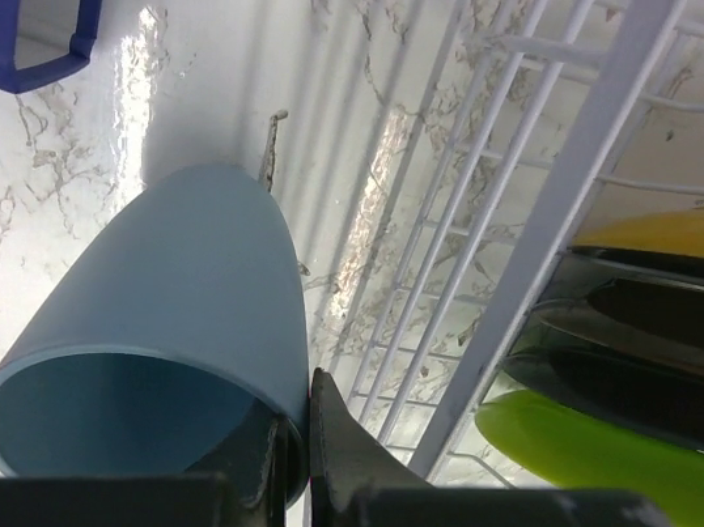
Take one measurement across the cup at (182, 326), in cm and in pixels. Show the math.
Physical span ≈ 6.5 cm
Opposite edges: (37, 312), (307, 338)
Apparent span = sqrt((307 - 37)^2 + (338 - 312)^2) = 271 px
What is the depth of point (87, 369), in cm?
15.4
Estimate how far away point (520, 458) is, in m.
0.20
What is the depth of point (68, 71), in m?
0.14
